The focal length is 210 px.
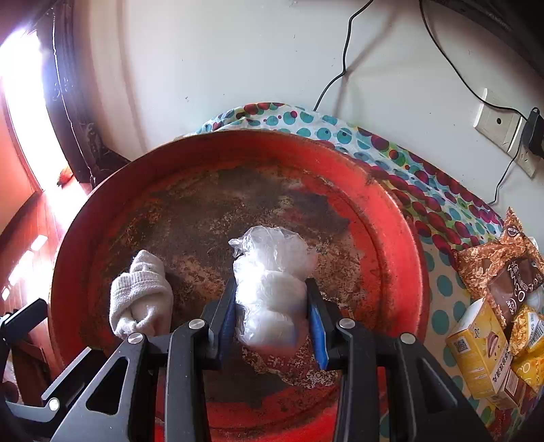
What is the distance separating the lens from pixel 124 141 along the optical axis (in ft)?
3.59

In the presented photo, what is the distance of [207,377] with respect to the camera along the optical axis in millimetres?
109

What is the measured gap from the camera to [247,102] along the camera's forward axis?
1.476 ft

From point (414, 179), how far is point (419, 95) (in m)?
0.16

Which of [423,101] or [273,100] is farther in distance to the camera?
[273,100]

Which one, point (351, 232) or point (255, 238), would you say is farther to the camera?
point (351, 232)

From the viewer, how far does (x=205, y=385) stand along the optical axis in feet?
0.34

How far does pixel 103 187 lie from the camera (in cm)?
17.9

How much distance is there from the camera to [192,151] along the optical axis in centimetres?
24.7

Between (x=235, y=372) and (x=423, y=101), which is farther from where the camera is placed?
(x=423, y=101)

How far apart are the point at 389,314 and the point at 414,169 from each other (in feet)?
0.83

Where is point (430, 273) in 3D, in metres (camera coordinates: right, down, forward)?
(0.158, 0.042, 0.161)

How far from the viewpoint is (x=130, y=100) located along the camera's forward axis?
2.386ft

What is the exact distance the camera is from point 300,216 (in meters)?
0.20

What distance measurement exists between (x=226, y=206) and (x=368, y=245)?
0.14 m

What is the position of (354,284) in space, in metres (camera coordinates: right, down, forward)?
(0.067, 0.043, 0.155)

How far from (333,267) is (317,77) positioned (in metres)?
0.36

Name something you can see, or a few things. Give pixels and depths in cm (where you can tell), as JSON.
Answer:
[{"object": "big worn red tray", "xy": [397, 237], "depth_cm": 15.5}, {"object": "rolled white sock", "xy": [141, 299], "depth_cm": 10.8}, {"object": "brown packet", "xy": [510, 271]}]
